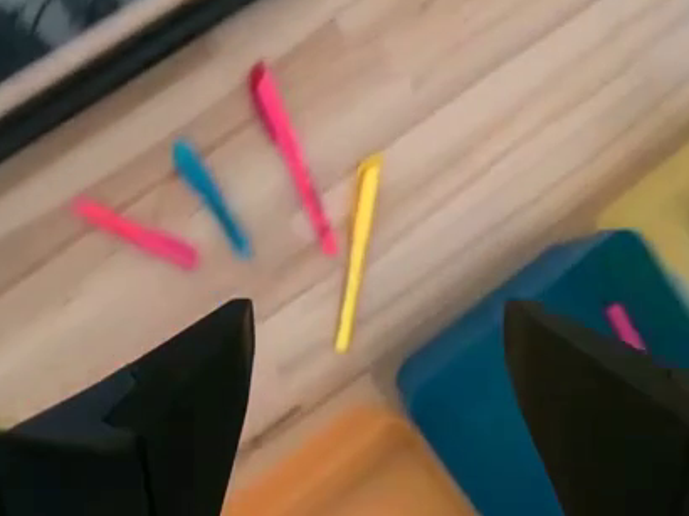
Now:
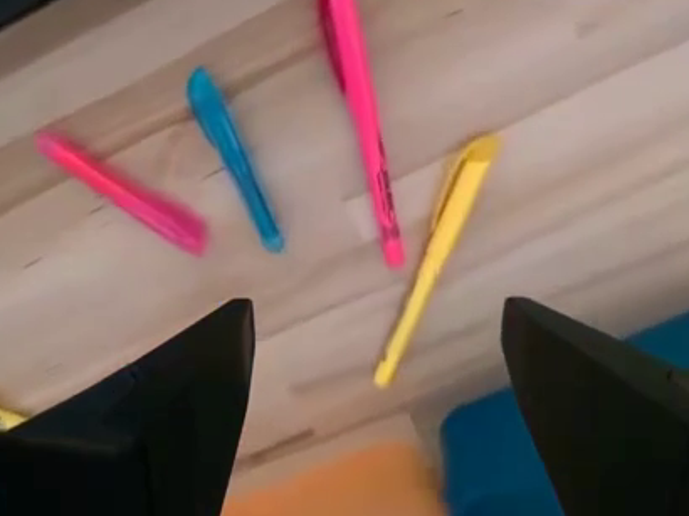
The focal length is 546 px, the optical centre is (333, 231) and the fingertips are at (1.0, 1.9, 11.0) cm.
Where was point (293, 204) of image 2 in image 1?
[255, 222]
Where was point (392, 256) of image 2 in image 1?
[329, 248]
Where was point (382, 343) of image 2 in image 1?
[336, 317]
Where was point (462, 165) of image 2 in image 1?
[363, 176]
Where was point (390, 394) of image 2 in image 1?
[351, 359]
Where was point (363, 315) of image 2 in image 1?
[319, 297]
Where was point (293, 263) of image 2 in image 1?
[260, 265]
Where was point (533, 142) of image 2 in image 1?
[405, 155]
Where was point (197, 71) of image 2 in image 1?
[178, 143]
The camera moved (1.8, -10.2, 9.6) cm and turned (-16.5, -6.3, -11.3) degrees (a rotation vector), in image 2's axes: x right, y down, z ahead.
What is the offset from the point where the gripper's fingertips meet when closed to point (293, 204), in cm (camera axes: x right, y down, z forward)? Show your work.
In image 1: (255, 222)
Lens distortion: small
With the camera's turn undone = (255, 222) rotated by (16.5, 6.3, 11.3) degrees = (333, 51)
Parallax in y = 51 - 204 = -153 px
Pixels from centre = 51 - 231 = -180 px
Depth = (focal length * move down - pixels from centre * move ahead) / parallax = (546 * (-10.2) - (-180) * 9.6) / (-153) = (-5569.2 - (-1728)) / (-153) = -3841.2 / (-153) = 25.1 cm
Right of the camera = (x - centre x) * depth / focal length = (293 - 333) * 25.1 / 546 = -1.8 cm
Down from the camera = (y - centre y) * depth / focal length = (204 - 231) * 25.1 / 546 = -1.2 cm
Offset = (right, down, depth) - fingertips = (-1.8, -1.2, 25.1) - (1.0, 1.9, 11.0) = (-2.8, -3.1, 14.1) cm
Would the fingertips close on that exact spot? no
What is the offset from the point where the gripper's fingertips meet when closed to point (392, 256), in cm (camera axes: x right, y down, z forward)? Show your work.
In image 1: (329, 248)
Lens distortion: small
With the camera's turn undone = (329, 248) rotated by (16.5, 6.3, 11.3) degrees = (403, 93)
Parallax in y = 93 - 256 = -163 px
Pixels from centre = 93 - 231 = -138 px
Depth = (focal length * move down - pixels from centre * move ahead) / parallax = (546 * (-10.2) - (-138) * 9.6) / (-163) = (-5569.2 - (-1324.8)) / (-163) = -4244.4 / (-163) = 26.0 cm
Right of the camera = (x - centre x) * depth / focal length = (392 - 333) * 26.0 / 546 = 2.8 cm
Down from the camera = (y - centre y) * depth / focal length = (256 - 231) * 26.0 / 546 = 1.2 cm
Offset = (right, down, depth) - fingertips = (2.8, 1.2, 26.0) - (1.0, 1.9, 11.0) = (1.8, -0.7, 15.0) cm
Would the fingertips close on that exact spot? no
